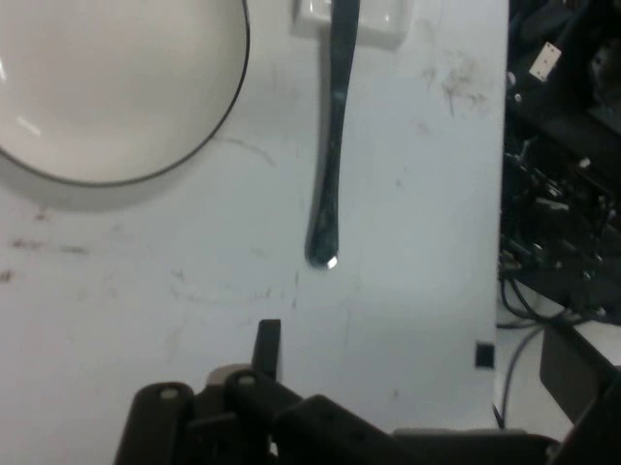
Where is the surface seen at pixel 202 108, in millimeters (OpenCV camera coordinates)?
(-70, -80, 378)

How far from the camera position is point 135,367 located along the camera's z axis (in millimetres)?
387

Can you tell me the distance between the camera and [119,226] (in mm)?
383

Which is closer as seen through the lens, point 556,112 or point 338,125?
point 338,125

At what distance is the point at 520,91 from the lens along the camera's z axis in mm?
726

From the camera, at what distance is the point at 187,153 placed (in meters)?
0.36

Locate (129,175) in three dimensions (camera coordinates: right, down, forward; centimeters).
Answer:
(-11.1, -3.4, 36.1)

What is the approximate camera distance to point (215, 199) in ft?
1.28

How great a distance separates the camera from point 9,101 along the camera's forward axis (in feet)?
1.18

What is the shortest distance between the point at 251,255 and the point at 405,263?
10.6 cm

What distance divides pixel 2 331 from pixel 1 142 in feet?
0.40

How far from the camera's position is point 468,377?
0.41 metres

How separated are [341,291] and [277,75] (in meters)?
0.15

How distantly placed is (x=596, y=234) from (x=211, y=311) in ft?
2.08

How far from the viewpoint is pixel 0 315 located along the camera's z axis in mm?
377

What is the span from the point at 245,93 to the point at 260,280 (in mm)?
125

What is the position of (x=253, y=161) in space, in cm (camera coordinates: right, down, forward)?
(-3.8, -4.7, 39.1)

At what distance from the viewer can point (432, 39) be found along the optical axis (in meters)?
0.40

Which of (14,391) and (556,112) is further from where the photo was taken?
(556,112)

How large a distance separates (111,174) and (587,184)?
25.76 inches
